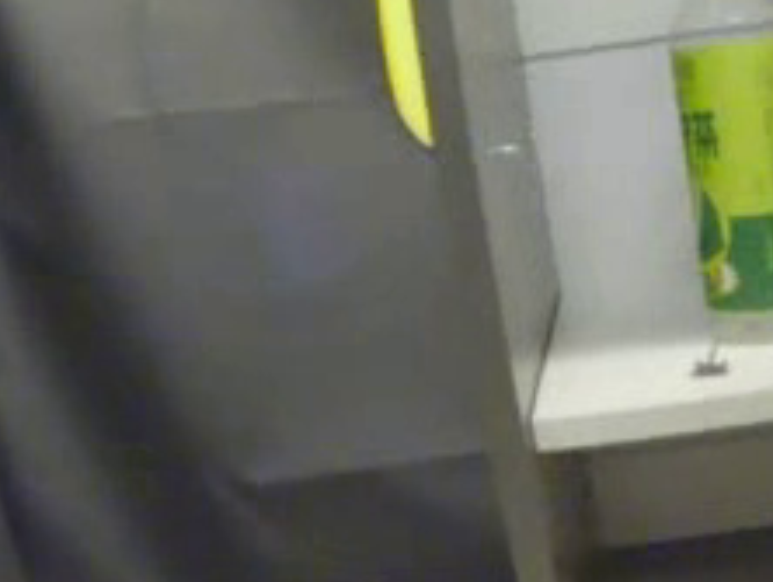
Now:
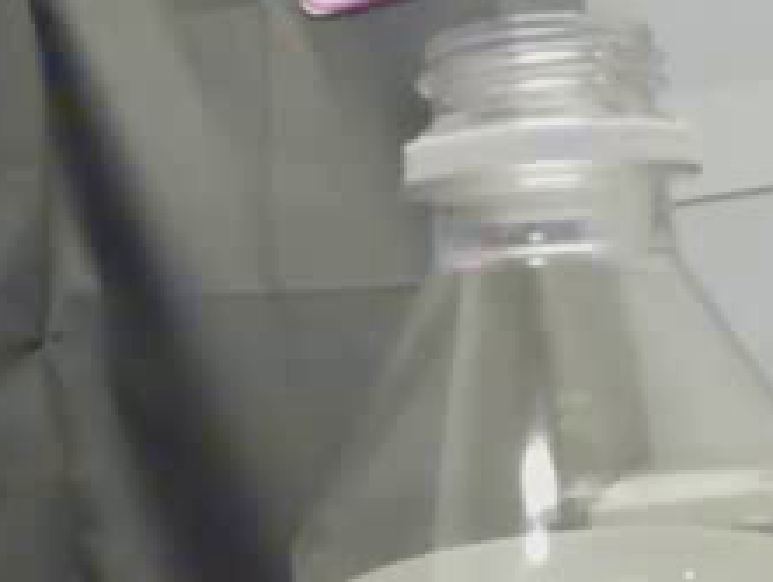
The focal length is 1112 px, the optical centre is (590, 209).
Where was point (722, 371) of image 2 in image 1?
moved
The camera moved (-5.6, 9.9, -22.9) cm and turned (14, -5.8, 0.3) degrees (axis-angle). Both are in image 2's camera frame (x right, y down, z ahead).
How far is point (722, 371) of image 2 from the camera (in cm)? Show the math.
In image 1: it moved, so can't triangulate
Depth: about 11.3 cm
